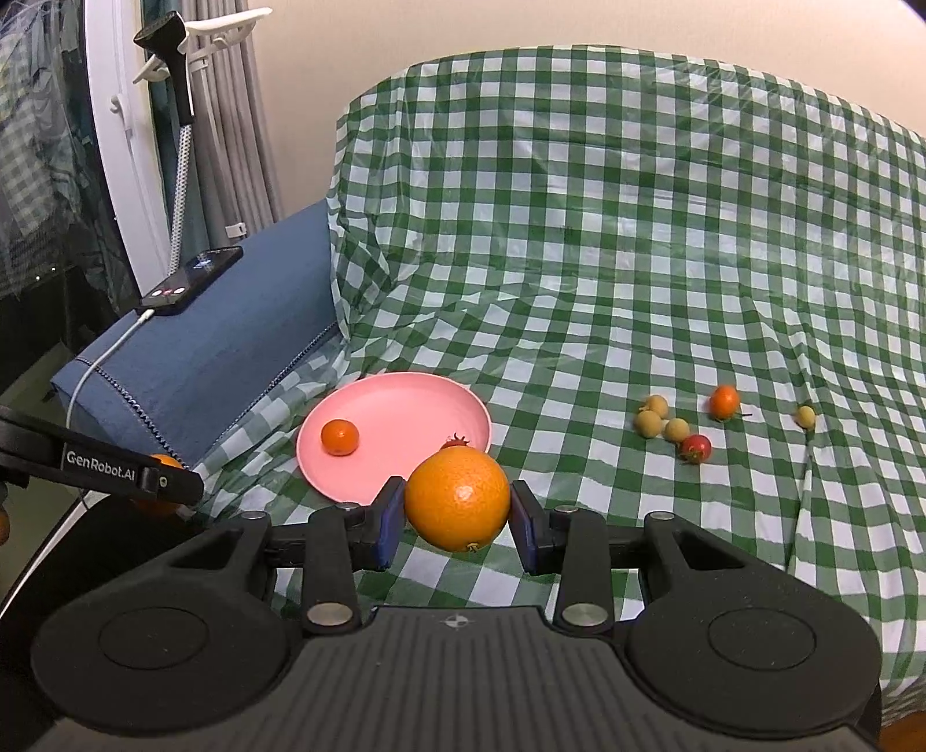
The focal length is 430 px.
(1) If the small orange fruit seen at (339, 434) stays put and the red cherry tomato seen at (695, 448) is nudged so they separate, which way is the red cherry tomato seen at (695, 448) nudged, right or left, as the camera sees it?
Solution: right
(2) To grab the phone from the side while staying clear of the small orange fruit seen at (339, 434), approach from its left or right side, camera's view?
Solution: left
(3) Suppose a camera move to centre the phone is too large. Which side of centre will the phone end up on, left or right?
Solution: right
